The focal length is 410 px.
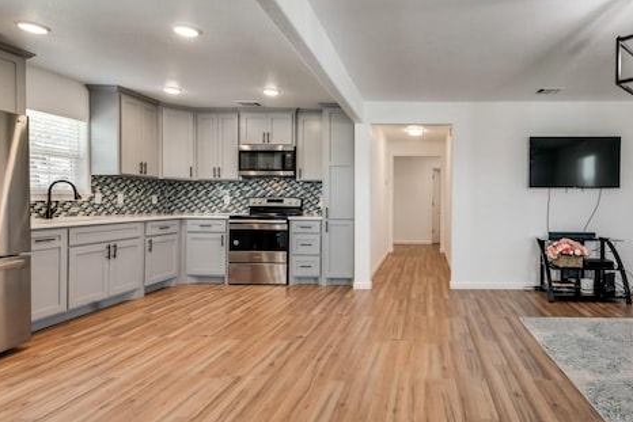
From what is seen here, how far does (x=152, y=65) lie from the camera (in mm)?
4107

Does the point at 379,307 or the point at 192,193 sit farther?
the point at 192,193

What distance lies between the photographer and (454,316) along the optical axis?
3924 mm

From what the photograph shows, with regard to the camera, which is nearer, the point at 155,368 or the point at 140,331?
the point at 155,368

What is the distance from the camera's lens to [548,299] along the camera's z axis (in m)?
4.46

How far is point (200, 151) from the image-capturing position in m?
6.03

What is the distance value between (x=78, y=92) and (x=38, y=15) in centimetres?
192

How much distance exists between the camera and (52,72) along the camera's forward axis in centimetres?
452

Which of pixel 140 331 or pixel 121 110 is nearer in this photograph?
pixel 140 331

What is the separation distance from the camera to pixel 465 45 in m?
3.23

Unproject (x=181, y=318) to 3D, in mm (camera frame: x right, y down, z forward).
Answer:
(-1291, 1046, 4138)

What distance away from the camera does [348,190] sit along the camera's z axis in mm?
5567

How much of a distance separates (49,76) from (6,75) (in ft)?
2.79

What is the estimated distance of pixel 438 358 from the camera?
2.88 meters

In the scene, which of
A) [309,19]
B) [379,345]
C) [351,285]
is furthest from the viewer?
[351,285]

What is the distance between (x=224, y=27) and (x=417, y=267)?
5228mm

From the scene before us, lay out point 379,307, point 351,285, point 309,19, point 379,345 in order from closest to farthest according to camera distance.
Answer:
point 309,19 → point 379,345 → point 379,307 → point 351,285

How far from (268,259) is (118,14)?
11.2 ft

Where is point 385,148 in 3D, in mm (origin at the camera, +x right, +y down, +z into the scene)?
(1374, -1227, 7915)

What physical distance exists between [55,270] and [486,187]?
15.7 ft

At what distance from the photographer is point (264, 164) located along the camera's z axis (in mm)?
5863

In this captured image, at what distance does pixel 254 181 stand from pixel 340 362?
12.4ft

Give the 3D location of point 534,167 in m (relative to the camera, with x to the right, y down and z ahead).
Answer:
(2.81, -0.56, 4.97)
